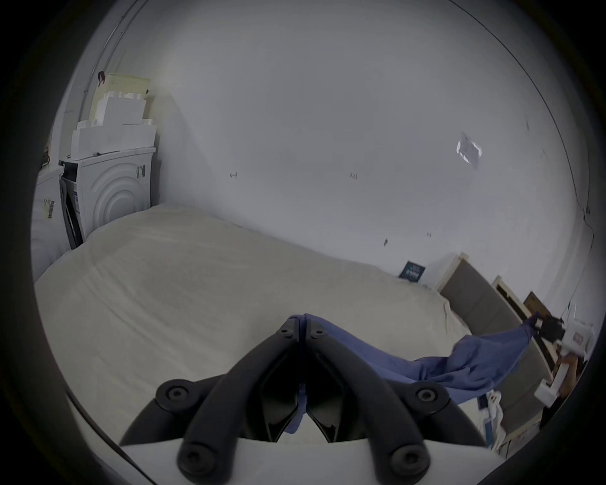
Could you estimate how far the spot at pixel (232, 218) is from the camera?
Approximately 104.9 centimeters.

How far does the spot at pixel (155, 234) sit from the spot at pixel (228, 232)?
Approximately 37.8 centimeters.

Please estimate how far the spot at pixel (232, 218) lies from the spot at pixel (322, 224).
Approximately 55.1 centimeters.

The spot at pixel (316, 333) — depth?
Approximately 9.1 centimeters.

